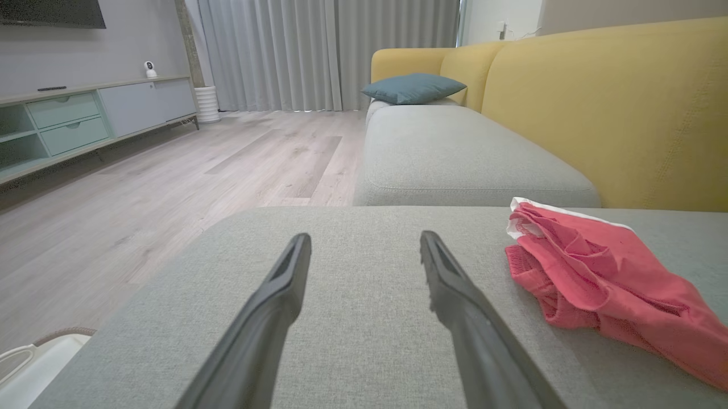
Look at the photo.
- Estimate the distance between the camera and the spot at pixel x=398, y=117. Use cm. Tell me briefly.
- Maybe 119 cm.
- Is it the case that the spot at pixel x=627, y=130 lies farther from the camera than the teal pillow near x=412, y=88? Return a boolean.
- False
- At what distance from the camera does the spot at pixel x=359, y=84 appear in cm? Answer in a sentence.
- The camera is 351 cm from the spot at pixel x=359, y=84.
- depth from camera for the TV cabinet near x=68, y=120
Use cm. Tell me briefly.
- 153 cm, roughly.
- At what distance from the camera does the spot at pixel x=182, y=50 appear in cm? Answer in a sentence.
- I'd say 280 cm.
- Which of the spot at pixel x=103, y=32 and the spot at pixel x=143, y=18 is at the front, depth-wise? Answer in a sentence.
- The spot at pixel x=103, y=32 sits closer.
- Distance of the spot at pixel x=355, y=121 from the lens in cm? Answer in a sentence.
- I'd say 295 cm.
